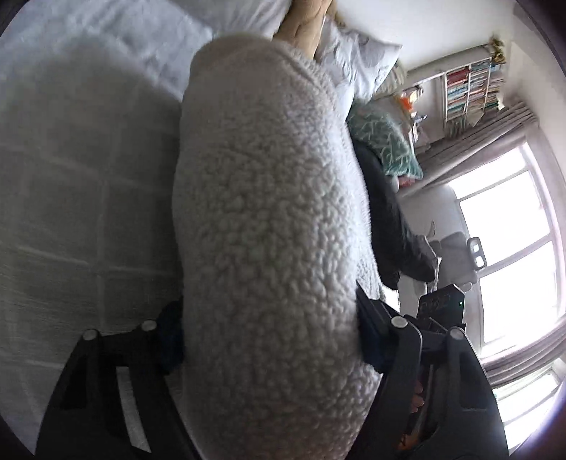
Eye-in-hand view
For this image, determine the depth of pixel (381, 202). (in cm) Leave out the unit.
40.1
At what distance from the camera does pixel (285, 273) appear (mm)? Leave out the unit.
80
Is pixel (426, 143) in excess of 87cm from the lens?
yes
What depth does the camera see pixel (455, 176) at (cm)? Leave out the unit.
169.6
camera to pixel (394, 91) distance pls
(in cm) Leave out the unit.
111.6
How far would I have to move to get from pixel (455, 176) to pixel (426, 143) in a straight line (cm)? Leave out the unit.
45.6
